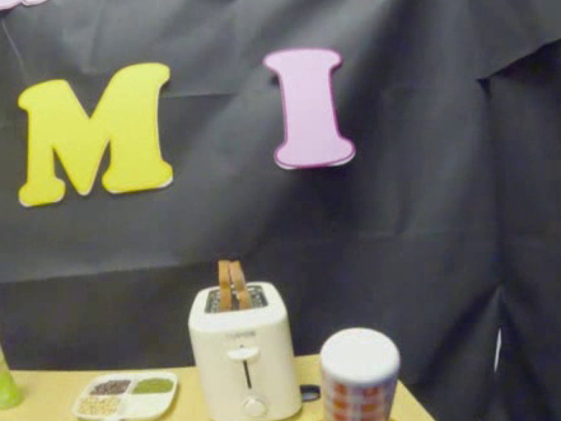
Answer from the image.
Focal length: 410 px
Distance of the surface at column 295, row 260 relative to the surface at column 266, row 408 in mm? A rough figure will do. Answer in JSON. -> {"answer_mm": 413}
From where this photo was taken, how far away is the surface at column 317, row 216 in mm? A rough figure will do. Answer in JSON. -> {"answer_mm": 835}
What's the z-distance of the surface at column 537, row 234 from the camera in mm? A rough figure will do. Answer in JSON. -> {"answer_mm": 678}
